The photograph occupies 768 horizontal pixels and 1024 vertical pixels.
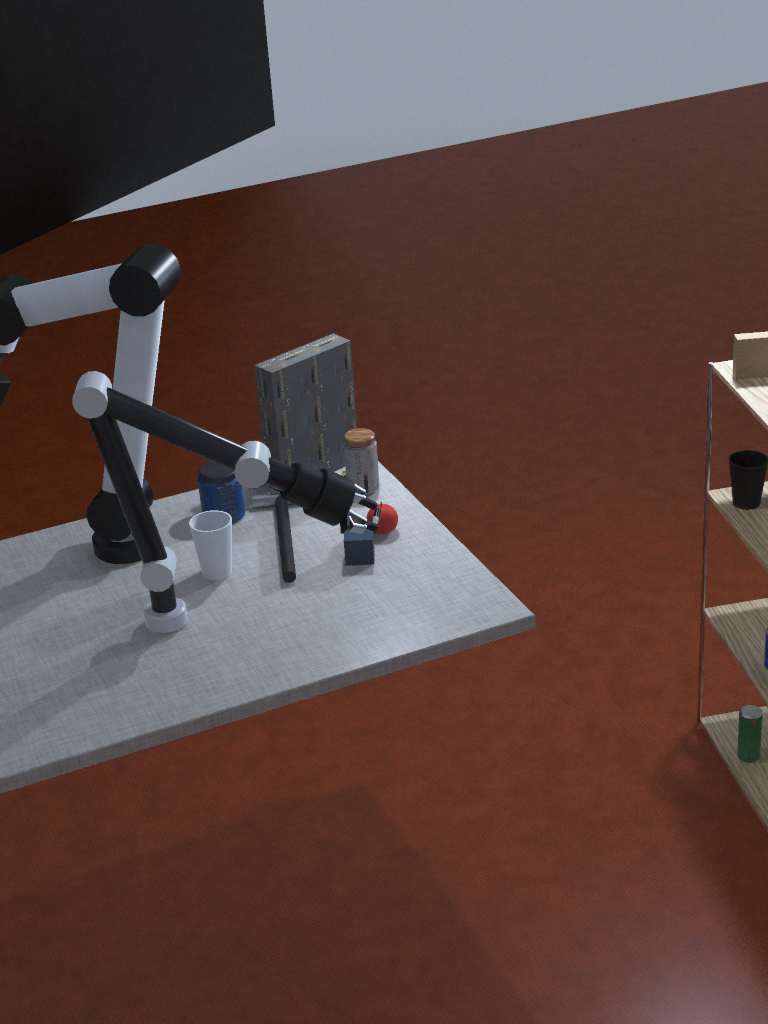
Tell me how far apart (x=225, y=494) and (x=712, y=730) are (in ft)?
4.919

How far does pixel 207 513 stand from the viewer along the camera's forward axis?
319.8 centimetres

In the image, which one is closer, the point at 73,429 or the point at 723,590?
the point at 723,590

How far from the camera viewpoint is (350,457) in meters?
3.398

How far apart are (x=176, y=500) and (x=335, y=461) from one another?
332 mm

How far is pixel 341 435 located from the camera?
3517 millimetres

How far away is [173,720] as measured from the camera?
2820 millimetres

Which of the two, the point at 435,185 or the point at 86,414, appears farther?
the point at 435,185

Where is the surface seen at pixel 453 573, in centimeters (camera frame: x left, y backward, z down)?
(-12.7, -316.4, 11.2)

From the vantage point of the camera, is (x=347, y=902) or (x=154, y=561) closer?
(x=154, y=561)

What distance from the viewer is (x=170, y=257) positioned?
302.9cm

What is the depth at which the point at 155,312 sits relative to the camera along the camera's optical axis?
3025 millimetres

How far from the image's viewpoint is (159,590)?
9.870ft

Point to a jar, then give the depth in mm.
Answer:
(362, 459), 3393 mm

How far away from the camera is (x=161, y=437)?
2.859 m

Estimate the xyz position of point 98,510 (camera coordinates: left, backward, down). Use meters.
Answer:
(0.531, -3.226, -0.003)

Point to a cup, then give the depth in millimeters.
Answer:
(213, 543), 3148 millimeters

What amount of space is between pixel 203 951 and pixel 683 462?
8.015ft

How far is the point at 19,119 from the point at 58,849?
4219 millimetres
